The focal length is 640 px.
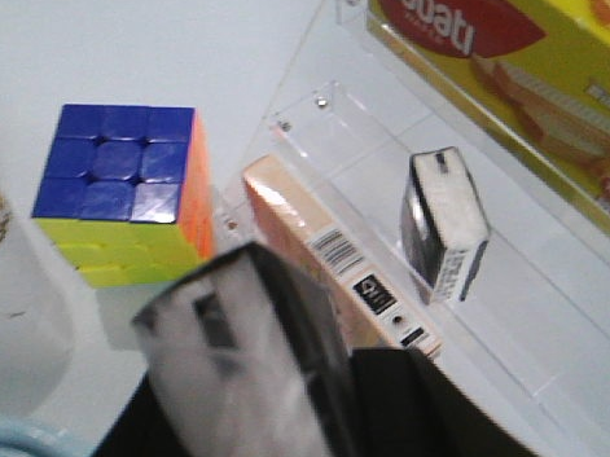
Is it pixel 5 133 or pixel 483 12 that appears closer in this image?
pixel 483 12

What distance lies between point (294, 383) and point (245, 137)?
1.438ft

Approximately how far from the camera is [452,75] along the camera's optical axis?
0.321m

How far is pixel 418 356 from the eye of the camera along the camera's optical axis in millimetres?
113

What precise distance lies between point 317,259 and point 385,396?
0.259 meters

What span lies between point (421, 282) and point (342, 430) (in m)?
0.269

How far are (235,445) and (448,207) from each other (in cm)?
23.6

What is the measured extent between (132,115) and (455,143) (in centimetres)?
24.8

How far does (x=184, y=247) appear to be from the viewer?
398mm

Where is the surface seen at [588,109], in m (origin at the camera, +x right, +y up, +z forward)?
(0.113, 0.048, 0.261)

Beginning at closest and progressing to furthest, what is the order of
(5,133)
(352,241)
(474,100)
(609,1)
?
(609,1) < (474,100) < (352,241) < (5,133)

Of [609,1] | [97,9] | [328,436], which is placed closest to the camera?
[328,436]

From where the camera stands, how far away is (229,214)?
0.462 metres

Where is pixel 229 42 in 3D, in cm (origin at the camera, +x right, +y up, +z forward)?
(-6.7, 16.6, 56.4)

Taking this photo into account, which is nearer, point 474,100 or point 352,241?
point 474,100

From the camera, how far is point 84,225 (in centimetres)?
37.5

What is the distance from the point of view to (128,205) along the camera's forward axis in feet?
1.231

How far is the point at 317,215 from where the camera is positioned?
0.373 meters

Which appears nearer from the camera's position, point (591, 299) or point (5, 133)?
point (591, 299)

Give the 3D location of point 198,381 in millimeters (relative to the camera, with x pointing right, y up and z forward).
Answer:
(-14, -21, 86)

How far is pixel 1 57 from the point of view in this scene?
1.841 feet

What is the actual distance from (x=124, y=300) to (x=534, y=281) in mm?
284

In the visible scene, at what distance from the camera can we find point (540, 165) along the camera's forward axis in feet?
1.004
